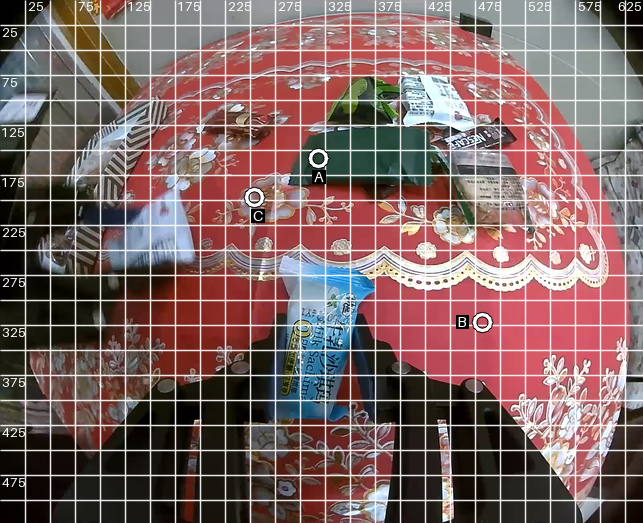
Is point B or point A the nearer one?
Point B.

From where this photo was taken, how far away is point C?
17.2 cm.

